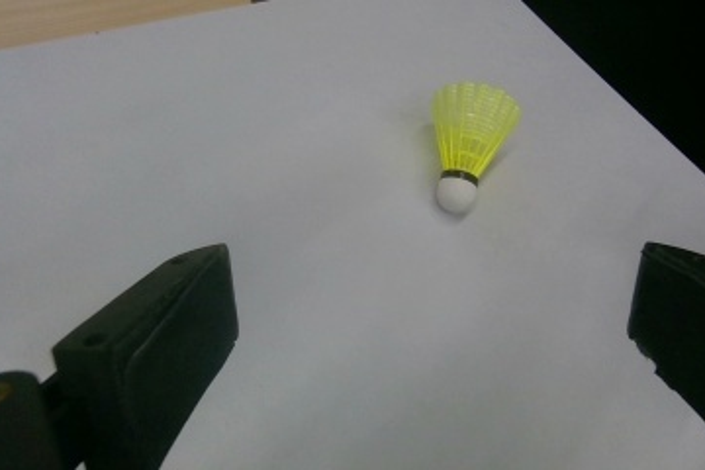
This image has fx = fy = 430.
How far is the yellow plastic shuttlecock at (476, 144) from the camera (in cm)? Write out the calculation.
Physical size ≈ 6.7 cm
Edges: (476, 83), (476, 185)
Apparent size = 185 − 83 = 102 px
Distance from the camera = focal length × physical size / apparent size = 430 × 6.7 / 102 = 28.2 cm
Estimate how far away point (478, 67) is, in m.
0.38
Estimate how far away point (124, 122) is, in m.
0.25
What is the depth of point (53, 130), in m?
0.23
